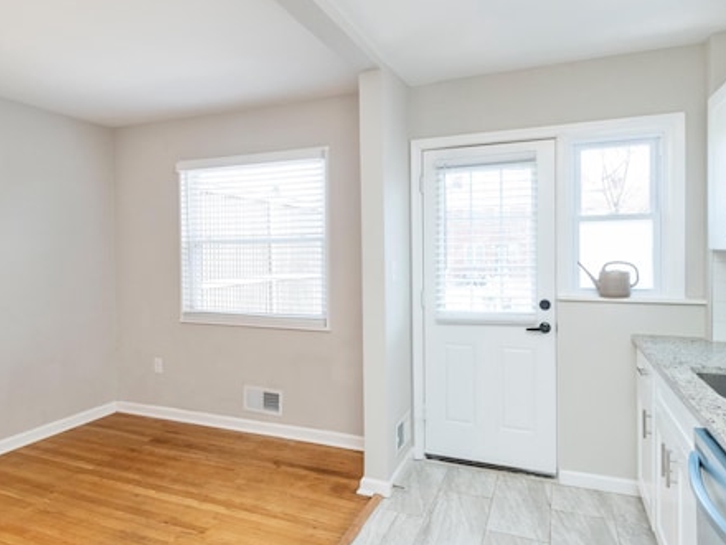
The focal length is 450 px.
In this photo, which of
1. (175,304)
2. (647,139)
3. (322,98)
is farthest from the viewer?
(175,304)

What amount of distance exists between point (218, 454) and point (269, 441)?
0.39 metres

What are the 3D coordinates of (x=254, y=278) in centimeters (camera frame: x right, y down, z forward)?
(-88, 4, 369)

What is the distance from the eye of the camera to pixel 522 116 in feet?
8.95

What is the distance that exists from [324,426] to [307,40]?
2675mm

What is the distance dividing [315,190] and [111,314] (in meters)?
2.32

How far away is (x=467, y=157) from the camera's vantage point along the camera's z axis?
9.44 feet

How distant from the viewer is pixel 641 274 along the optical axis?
103 inches

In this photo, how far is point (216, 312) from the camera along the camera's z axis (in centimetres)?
383

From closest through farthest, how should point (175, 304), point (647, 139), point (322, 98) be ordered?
1. point (647, 139)
2. point (322, 98)
3. point (175, 304)

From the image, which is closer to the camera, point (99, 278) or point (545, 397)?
point (545, 397)

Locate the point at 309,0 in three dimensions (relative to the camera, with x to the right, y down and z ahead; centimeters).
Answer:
(-22, -114, 181)

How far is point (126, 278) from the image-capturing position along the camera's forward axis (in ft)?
13.7

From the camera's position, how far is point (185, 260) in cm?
389

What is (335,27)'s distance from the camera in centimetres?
204

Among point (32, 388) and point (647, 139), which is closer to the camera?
point (647, 139)

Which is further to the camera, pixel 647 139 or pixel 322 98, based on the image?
pixel 322 98

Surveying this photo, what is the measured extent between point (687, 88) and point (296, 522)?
316 centimetres

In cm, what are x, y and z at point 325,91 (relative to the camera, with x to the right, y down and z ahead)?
(-27, -131, 319)

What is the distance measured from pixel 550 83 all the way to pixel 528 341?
5.18ft

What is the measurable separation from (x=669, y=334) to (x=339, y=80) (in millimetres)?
2513

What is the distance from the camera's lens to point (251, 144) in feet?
11.8

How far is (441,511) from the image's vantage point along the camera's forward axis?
8.31ft
